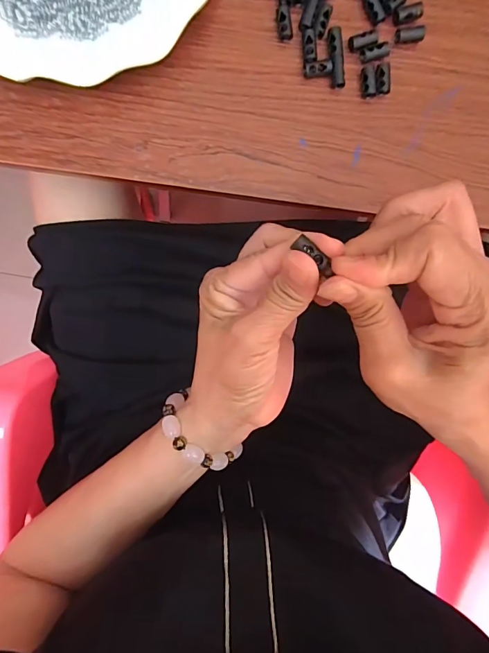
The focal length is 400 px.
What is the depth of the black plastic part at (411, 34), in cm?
27.2
